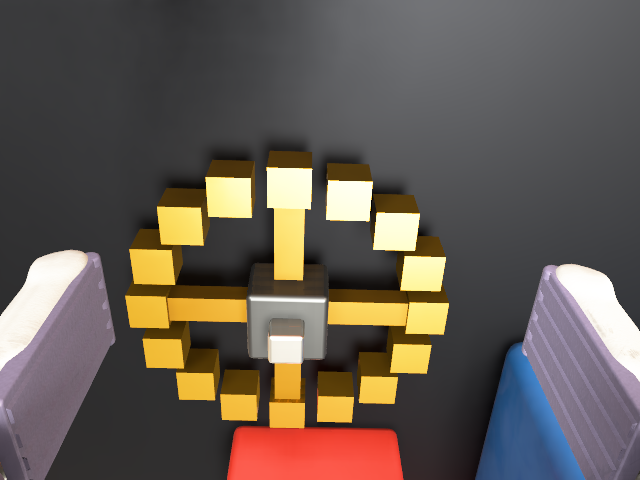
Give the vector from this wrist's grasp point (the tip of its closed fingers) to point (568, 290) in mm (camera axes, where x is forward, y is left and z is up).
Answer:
(-14, -51, 3)

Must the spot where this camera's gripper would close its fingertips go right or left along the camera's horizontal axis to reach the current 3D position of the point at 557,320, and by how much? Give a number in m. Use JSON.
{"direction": "right", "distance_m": 0.049}

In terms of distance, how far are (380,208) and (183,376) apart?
0.660 feet

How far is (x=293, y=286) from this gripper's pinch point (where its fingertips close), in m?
0.27

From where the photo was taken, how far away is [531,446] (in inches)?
17.00

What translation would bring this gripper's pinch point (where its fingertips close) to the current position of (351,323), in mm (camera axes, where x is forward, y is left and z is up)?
(297, -23, -47)

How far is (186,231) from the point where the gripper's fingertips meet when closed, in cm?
26.8

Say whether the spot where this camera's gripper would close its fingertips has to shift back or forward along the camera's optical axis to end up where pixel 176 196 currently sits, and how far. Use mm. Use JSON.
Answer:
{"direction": "forward", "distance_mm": 257}

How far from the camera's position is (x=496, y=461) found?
50.8 centimetres

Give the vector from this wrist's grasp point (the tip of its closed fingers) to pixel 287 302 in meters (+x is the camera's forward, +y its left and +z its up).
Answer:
(0.261, 0.022, -0.028)

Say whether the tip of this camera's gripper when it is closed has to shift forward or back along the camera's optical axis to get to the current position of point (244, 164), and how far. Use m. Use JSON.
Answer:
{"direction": "forward", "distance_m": 0.253}

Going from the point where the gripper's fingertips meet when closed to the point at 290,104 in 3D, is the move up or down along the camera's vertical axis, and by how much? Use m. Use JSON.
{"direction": "up", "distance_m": 0.104}

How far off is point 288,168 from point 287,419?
21.8cm

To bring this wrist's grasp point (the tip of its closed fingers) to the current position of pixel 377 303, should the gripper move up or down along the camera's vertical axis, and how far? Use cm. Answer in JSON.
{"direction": "down", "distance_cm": 3.2}

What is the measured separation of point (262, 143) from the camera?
1.341ft

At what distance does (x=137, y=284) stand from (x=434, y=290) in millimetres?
212

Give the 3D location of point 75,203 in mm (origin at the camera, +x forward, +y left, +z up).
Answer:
(431, 178, 27)

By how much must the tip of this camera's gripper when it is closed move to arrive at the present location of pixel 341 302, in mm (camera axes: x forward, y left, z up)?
(287, -15, -31)

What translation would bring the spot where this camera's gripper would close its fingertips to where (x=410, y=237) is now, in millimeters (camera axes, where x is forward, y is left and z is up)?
(256, -60, 16)

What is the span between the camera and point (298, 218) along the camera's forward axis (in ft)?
1.27
